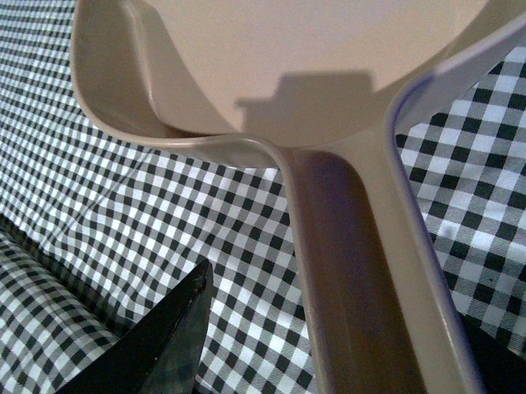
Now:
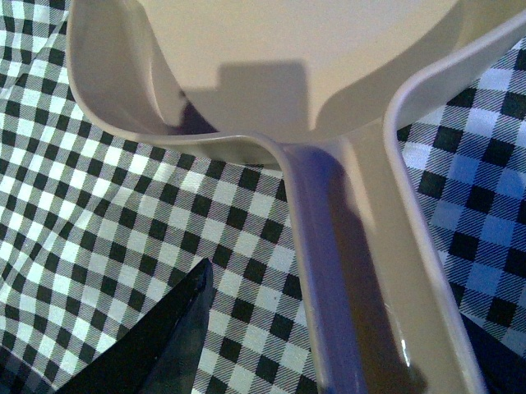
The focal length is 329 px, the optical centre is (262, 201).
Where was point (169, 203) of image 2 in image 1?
[255, 239]
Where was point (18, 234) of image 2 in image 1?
[151, 252]
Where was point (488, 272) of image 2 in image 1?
[463, 298]
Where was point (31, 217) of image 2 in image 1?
[160, 242]
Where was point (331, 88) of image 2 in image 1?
hidden
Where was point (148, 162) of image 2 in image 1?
[240, 210]
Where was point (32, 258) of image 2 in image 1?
[161, 269]
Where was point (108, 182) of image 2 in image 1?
[213, 222]
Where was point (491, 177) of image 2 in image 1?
[468, 236]
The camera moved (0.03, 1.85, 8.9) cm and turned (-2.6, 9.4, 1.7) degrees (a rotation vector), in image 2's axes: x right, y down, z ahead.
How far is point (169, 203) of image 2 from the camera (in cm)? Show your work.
Same point in image 1: (255, 239)
Lens distortion: small
Without the rotation = (255, 239) rotated by (2.6, -9.4, -1.7) degrees = (201, 225)
Disparity in x = 201 − 169 = 32 px
Pixels from centre = 201 − 262 = -61 px
Depth = (focal length × move right − pixels from centre × move ahead) / disparity = (329 × 0.03 − (-61) × 8.9) / 32 = (9.87 − (-542.9)) / 32 = 552.77 / 32 = 17.3 cm
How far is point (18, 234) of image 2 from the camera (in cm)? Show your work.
Same point in image 1: (151, 252)
Lens distortion: small
Without the rotation = (151, 252) rotated by (2.6, -9.4, -1.7) degrees = (89, 244)
Disparity in x = 89 − 18 = 71 px
Pixels from centre = 89 − 262 = -173 px
Depth = (focal length × move right − pixels from centre × move ahead) / disparity = (329 × 0.03 − (-173) × 8.9) / 71 = (9.87 − (-1539.7)) / 71 = 1549.57 / 71 = 21.8 cm
